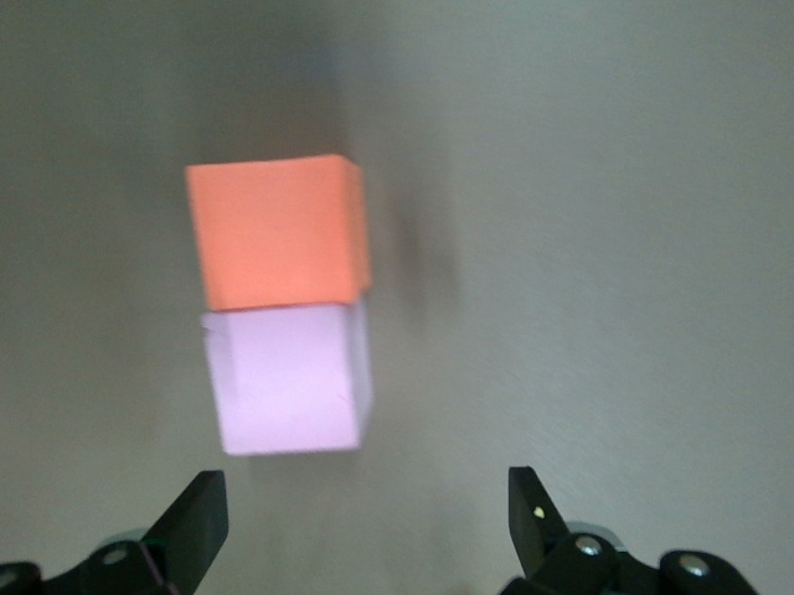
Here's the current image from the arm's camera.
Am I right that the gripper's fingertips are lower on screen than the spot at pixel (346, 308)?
Yes.

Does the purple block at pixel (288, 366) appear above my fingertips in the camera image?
Yes.

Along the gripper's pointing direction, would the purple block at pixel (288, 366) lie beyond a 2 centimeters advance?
Yes.

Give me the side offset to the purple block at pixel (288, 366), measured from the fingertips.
Left 3.5 centimeters.

